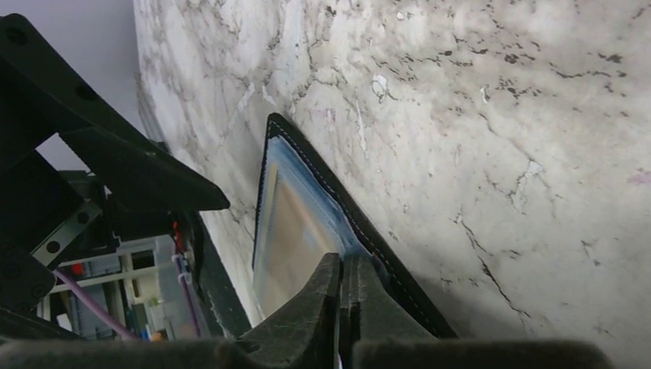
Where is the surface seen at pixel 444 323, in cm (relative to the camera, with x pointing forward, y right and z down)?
(11.9, 3.4, 4.0)

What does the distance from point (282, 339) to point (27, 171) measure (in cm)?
20.3

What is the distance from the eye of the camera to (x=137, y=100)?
0.72 m

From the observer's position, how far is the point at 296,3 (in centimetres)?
17.6

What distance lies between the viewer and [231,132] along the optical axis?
0.28 metres

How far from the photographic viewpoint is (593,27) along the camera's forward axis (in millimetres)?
73

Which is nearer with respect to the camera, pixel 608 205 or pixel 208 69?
pixel 608 205

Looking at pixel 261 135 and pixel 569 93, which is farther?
pixel 261 135

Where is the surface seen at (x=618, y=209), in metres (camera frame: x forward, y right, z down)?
(0.072, 0.052, 0.004)

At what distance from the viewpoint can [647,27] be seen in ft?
0.21

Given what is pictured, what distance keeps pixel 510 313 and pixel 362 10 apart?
9.8cm

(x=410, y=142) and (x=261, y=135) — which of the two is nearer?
(x=410, y=142)

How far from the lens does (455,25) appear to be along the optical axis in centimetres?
10.2

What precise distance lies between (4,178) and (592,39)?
242 millimetres

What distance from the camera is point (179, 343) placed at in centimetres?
3.4

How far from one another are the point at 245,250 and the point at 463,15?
0.763 ft

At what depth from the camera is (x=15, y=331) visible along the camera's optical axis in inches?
5.76

